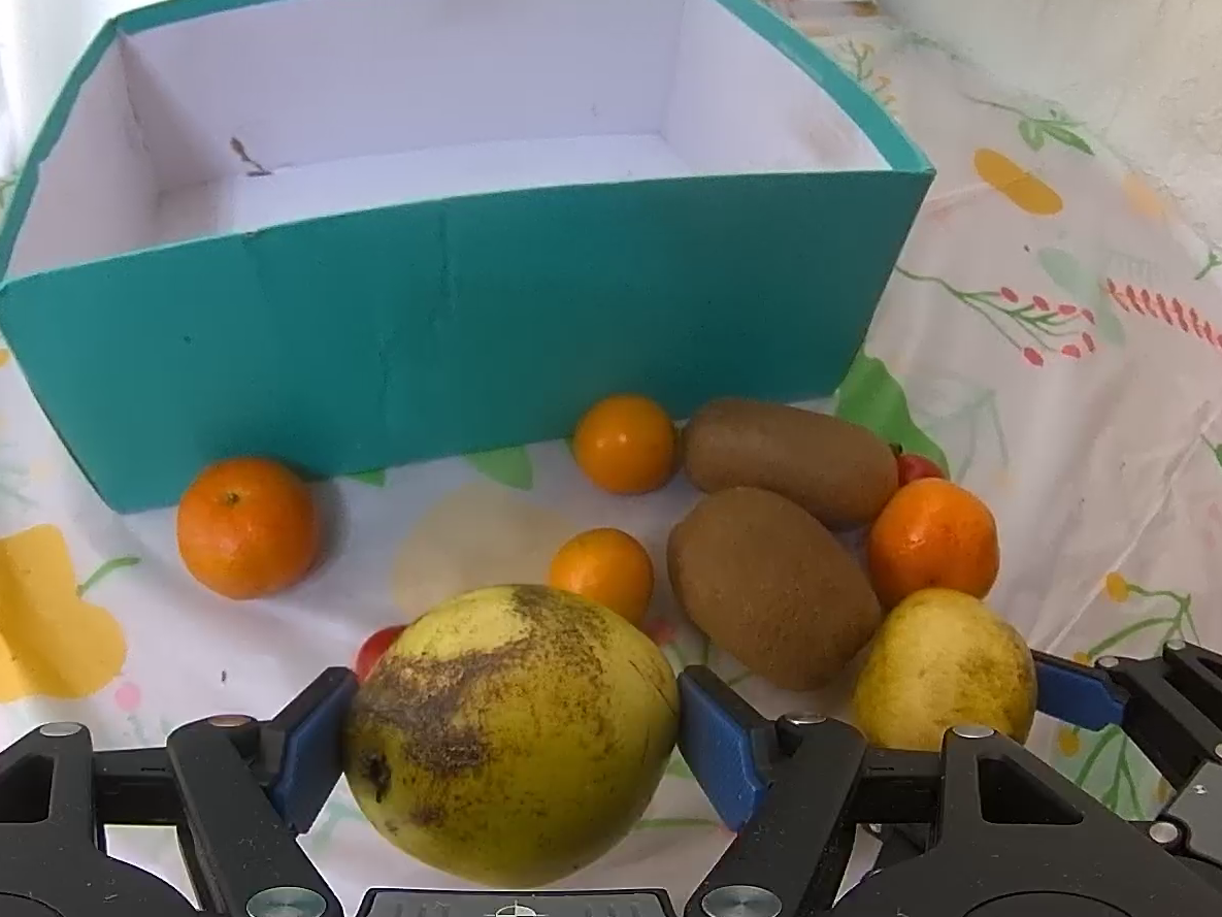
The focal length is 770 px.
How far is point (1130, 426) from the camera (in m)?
0.297
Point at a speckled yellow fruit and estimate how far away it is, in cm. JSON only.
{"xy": [943, 663], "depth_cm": 17.1}
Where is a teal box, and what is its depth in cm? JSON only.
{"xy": [369, 217], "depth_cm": 17.5}
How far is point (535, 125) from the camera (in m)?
0.379
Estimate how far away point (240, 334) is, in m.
0.196
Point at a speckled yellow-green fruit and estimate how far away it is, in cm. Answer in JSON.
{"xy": [513, 733], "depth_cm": 11.2}
